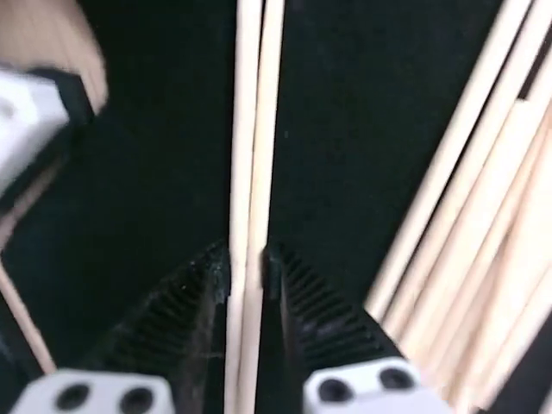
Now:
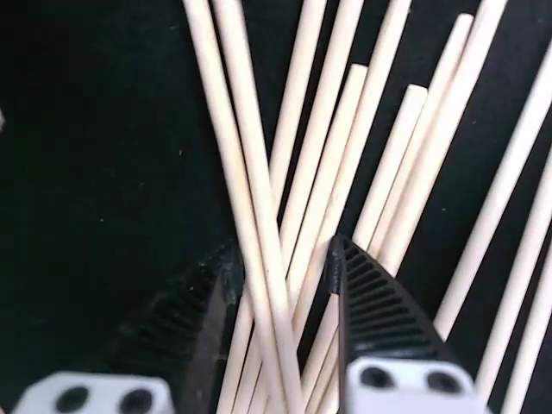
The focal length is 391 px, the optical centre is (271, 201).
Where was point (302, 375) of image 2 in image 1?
hidden
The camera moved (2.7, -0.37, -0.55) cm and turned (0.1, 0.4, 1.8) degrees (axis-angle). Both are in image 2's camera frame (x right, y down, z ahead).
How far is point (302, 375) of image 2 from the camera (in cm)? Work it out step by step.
Same point in image 1: hidden, so can't triangulate
Depth by eye ≈ 14.3 cm
